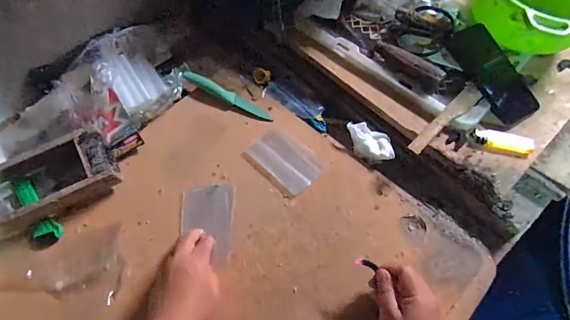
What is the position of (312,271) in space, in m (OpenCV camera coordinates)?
(0.036, 0.146, 0.462)

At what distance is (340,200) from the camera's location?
50.1 centimetres

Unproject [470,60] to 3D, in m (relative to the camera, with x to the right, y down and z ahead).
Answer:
(0.293, -0.157, 0.560)

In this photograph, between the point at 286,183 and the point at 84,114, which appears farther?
the point at 84,114

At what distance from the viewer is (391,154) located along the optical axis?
539mm

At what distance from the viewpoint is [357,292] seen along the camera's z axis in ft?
1.450

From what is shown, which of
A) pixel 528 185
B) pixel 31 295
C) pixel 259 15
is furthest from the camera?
pixel 259 15

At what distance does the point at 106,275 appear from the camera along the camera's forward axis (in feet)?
1.550

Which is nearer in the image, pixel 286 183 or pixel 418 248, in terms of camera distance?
pixel 418 248

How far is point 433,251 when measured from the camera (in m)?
0.464

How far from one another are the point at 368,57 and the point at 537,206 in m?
0.330

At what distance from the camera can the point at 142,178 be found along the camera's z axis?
1.776ft

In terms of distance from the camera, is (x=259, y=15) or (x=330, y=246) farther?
(x=259, y=15)

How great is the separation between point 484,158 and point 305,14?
0.367 metres

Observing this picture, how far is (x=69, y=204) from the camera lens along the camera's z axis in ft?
1.737

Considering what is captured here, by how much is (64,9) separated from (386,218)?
0.589 meters

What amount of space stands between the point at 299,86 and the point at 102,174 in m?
0.340

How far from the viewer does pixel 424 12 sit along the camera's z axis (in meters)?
0.608

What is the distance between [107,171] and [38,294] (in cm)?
17.9

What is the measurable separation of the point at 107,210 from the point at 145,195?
0.060 meters

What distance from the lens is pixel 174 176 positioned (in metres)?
0.541

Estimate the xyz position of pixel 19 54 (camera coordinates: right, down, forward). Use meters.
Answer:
(-0.411, -0.164, 0.548)

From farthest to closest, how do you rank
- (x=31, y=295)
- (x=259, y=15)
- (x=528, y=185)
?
(x=259, y=15) > (x=528, y=185) > (x=31, y=295)
